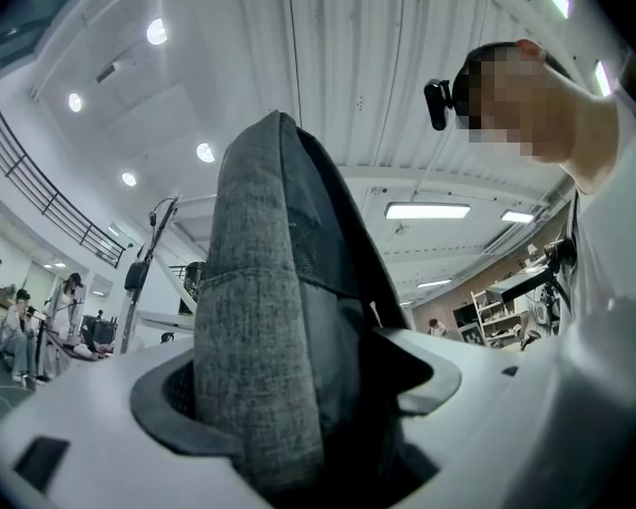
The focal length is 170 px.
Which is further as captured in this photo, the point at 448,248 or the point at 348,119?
the point at 448,248

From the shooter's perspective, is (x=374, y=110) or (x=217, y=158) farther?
(x=217, y=158)

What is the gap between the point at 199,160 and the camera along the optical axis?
4.156ft

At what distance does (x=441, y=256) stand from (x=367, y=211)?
8.057 ft

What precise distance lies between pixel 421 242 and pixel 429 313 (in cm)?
353.1

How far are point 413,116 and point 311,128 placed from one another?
87.4cm

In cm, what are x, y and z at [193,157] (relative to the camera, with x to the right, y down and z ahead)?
(-116.8, -93.2, 121.8)

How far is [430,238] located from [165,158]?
3.922 meters

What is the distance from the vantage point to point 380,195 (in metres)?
1.866

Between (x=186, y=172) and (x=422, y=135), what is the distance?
232.8 centimetres

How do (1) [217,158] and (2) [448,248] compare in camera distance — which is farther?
(2) [448,248]

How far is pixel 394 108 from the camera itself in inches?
40.69

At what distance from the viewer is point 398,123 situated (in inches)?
44.99

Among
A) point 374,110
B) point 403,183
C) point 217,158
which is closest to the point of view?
point 374,110

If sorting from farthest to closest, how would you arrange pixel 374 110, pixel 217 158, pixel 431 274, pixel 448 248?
pixel 431 274 → pixel 448 248 → pixel 217 158 → pixel 374 110

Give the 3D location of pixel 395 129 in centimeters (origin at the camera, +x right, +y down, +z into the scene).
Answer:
(68.8, -106.9, 119.5)

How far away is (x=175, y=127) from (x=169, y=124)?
2.36 inches

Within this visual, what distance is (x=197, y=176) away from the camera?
55.73 inches

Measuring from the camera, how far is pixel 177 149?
1.103 m

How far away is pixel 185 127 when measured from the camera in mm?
961

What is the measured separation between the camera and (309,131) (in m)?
1.189

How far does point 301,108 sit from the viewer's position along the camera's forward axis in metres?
1.012

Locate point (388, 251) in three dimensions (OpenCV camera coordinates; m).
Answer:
(1.308, -0.061, 3.031)
